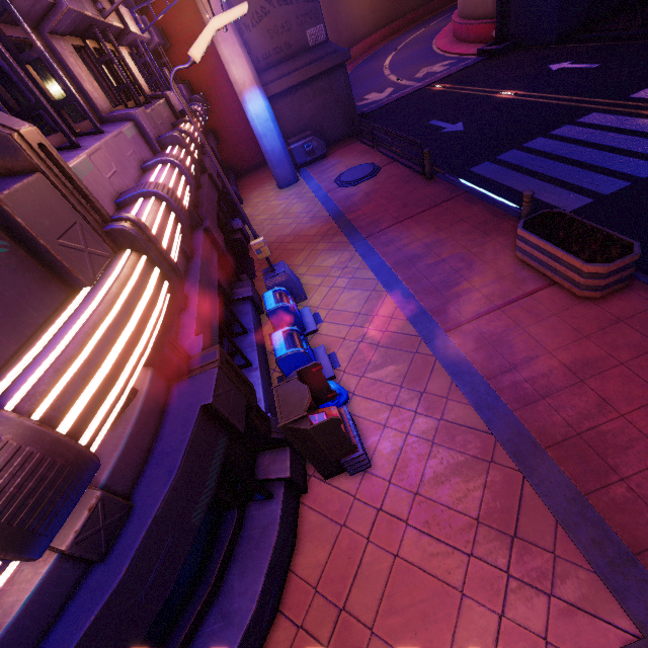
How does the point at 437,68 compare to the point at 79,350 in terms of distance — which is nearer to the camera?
the point at 79,350

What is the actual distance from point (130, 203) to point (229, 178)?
16731mm

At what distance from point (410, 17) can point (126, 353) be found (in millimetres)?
66384

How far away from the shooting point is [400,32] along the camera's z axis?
46438 mm

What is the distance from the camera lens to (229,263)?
958cm

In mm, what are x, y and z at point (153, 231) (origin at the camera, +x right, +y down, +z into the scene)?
(-1833, -995, 3480)

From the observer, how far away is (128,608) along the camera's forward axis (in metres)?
2.69

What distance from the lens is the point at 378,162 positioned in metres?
15.0

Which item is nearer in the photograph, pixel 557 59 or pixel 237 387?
pixel 237 387

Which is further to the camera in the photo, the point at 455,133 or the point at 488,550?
the point at 455,133

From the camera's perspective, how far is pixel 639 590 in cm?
362

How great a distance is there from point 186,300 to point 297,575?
4601 millimetres

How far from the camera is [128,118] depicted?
6.19m

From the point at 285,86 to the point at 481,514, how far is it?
19.8 m

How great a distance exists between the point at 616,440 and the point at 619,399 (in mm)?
725

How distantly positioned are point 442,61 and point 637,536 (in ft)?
107

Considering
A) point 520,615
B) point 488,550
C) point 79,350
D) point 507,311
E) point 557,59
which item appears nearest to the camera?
point 79,350

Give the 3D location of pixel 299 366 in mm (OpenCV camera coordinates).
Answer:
(-514, 870, 6711)

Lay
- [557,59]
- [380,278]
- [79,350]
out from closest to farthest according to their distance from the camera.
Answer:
[79,350], [380,278], [557,59]

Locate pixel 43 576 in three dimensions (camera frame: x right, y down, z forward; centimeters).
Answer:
(-214, 193, 247)

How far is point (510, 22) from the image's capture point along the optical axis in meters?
21.1

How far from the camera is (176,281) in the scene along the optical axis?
10.9 feet

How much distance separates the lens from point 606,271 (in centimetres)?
583
